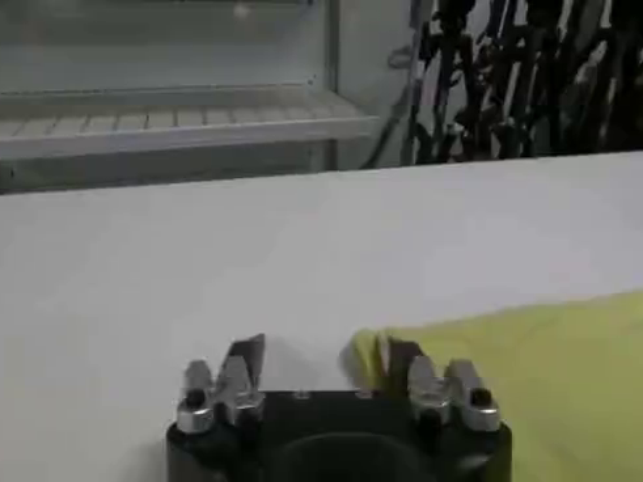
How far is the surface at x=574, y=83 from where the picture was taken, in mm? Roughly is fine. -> 1370 millimetres.
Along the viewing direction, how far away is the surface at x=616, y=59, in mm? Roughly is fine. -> 1211 millimetres.
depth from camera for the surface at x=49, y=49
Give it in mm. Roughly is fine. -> 984 millimetres.
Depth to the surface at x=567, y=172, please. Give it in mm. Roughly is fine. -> 502 millimetres.
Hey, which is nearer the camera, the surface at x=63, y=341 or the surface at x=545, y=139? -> The surface at x=63, y=341.
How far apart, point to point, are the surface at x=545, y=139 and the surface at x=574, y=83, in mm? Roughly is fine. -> 180 millimetres.
